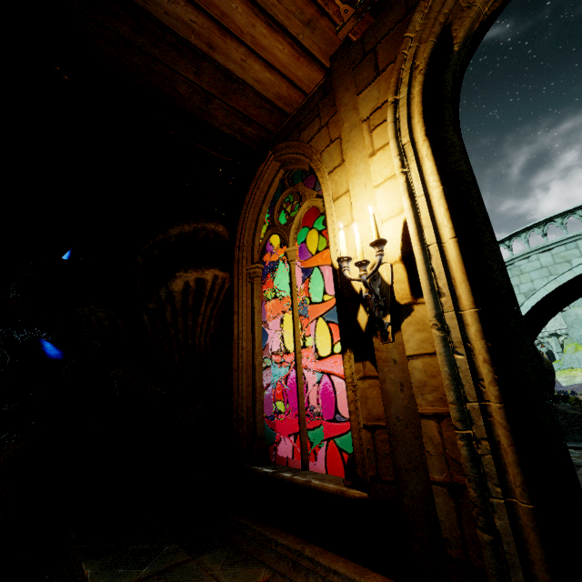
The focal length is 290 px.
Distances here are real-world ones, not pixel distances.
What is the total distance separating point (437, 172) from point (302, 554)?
10.7 ft

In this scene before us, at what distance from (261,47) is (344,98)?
1189mm

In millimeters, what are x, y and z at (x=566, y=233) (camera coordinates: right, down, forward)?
(11802, -2477, 12484)

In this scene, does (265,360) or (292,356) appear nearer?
(265,360)

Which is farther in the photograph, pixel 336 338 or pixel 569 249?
pixel 569 249

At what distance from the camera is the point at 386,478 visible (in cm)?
215

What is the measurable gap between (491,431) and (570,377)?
144 ft

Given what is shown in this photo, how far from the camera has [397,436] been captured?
204 cm

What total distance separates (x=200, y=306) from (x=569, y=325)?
51989 millimetres

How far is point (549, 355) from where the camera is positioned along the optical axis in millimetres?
49344

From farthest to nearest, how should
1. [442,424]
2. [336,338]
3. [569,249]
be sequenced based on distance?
1. [569,249]
2. [336,338]
3. [442,424]

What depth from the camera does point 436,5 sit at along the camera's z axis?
8.02ft

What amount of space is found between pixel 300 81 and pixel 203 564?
213 inches

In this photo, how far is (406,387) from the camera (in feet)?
6.75

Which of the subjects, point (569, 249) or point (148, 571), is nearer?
point (148, 571)

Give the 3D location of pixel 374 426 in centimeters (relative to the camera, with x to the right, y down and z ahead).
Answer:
(66, 107, 230)

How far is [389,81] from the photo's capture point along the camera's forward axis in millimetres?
2689

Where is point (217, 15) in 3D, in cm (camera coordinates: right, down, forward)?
(-77, -289, 306)

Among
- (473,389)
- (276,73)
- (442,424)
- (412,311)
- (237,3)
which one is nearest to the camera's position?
(473,389)

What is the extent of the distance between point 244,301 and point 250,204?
1.63 metres

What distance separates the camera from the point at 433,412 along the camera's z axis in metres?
1.89

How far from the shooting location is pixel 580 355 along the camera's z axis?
36.6 meters

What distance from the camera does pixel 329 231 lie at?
319cm
